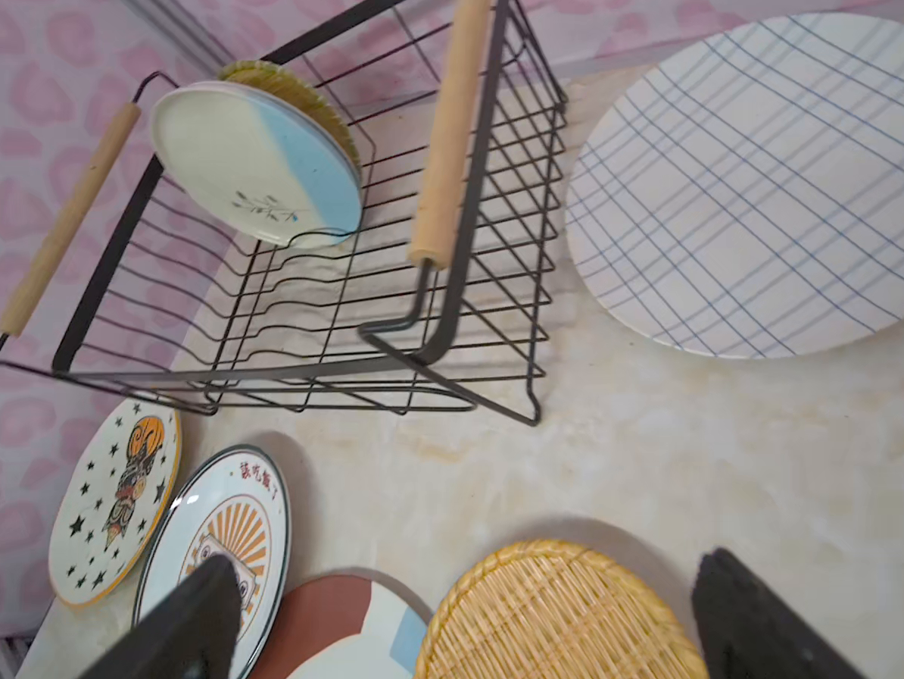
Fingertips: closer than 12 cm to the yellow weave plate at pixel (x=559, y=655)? no
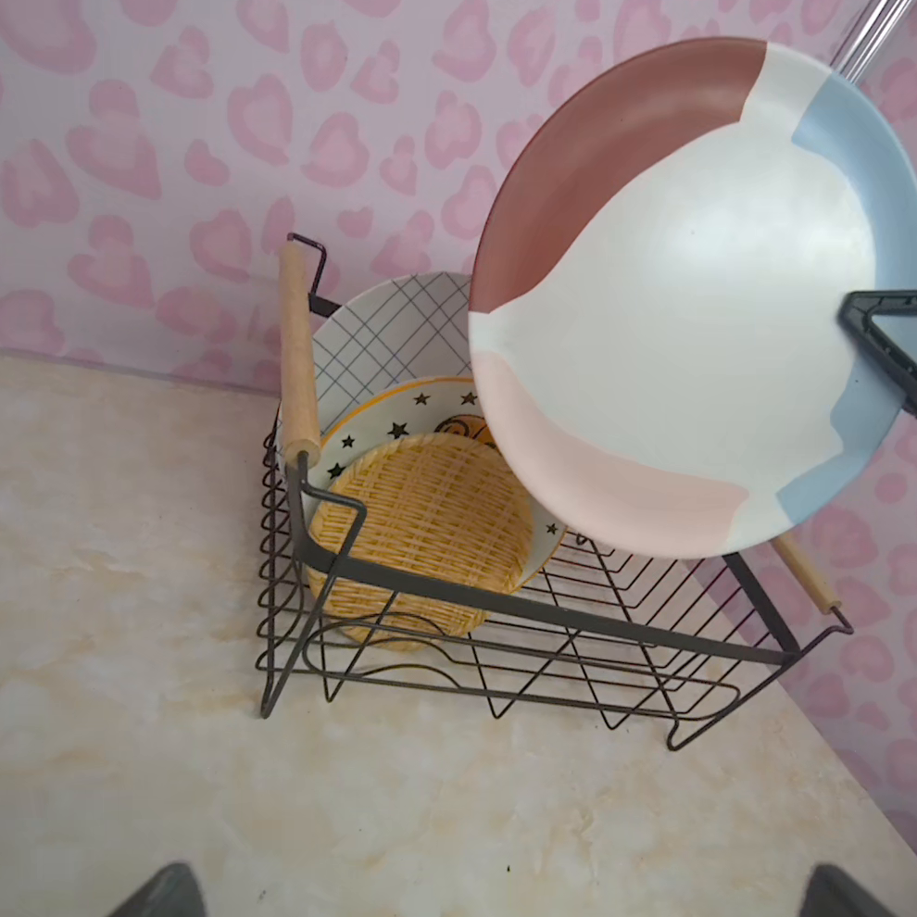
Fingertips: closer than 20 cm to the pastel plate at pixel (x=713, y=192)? no
